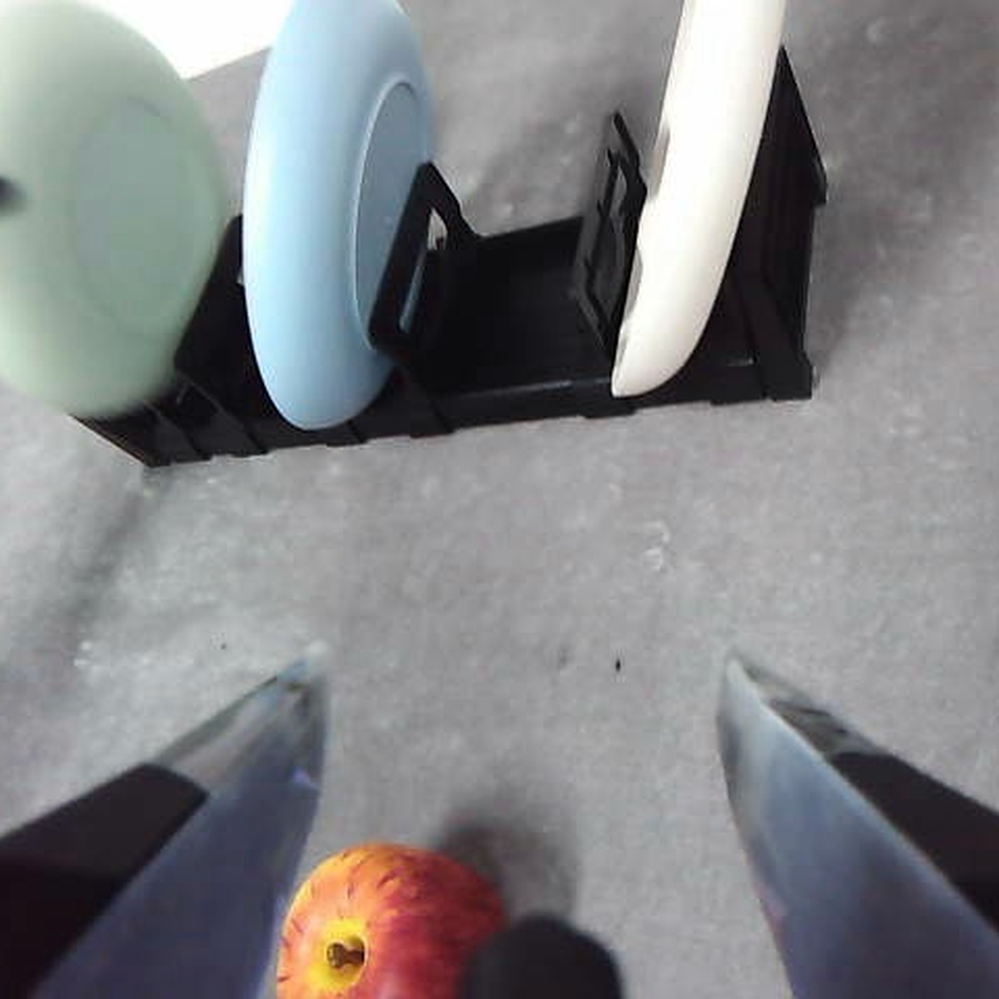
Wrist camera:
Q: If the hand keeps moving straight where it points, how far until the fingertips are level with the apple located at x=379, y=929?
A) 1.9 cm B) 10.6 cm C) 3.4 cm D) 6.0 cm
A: B
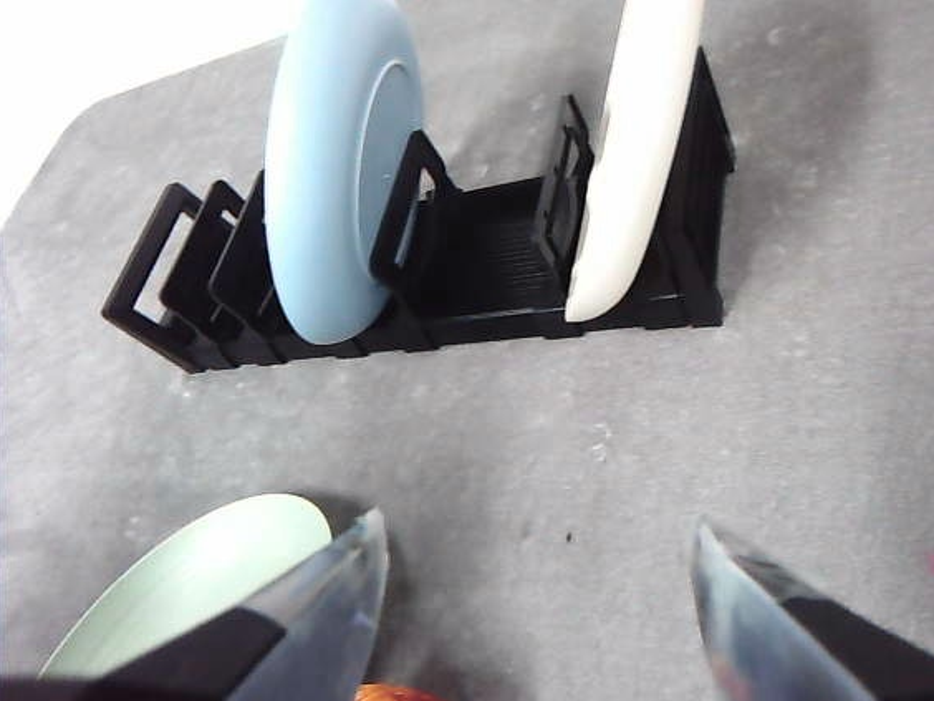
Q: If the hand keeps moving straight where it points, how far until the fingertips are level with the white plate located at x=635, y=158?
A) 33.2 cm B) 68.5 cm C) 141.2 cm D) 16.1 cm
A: D
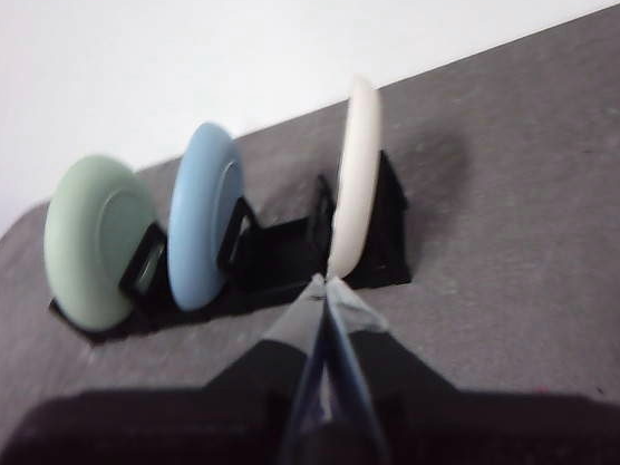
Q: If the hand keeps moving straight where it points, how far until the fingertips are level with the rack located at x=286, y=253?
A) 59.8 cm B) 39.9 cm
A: B
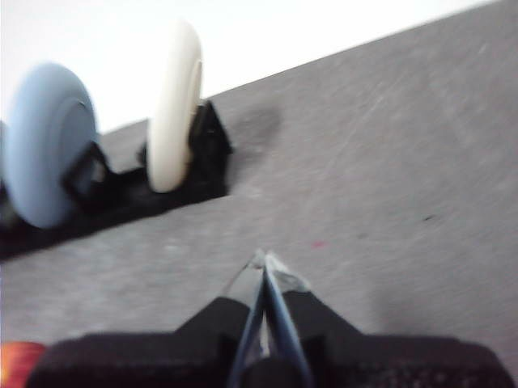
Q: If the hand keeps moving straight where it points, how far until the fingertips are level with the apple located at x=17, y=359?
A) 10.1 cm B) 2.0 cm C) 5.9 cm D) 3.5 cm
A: C
